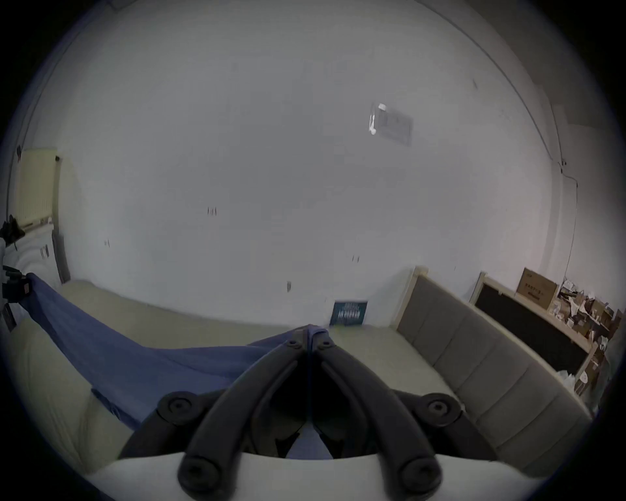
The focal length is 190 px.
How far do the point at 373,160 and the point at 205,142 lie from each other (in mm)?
647

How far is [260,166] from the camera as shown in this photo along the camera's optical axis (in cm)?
59.5

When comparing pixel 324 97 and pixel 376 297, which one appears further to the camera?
pixel 376 297

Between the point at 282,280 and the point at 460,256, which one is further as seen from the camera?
the point at 460,256

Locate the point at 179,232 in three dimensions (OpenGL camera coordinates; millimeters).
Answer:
(-518, 73, -597)

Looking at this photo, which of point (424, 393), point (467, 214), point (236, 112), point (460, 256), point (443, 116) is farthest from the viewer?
point (460, 256)

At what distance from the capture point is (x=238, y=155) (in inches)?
22.34

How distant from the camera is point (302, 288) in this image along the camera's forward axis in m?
0.763

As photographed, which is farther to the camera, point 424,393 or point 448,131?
point 448,131

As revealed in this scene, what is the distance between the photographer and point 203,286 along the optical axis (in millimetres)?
676

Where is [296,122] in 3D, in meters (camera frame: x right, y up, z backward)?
(-0.061, 0.465, -0.569)

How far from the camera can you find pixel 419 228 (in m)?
0.790

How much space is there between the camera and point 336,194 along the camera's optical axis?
2.216 feet

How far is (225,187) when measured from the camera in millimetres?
591

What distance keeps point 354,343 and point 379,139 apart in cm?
84.5

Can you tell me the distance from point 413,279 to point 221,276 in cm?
86.1

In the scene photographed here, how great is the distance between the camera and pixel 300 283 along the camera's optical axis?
29.73 inches

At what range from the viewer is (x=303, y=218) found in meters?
0.680

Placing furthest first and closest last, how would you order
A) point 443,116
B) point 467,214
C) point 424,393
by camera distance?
1. point 467,214
2. point 443,116
3. point 424,393

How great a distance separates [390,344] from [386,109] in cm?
101.7

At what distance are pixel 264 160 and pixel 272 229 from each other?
9.91 inches

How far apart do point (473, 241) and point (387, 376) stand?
1016 millimetres

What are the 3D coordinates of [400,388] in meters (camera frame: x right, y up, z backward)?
(0.290, -0.457, -0.461)
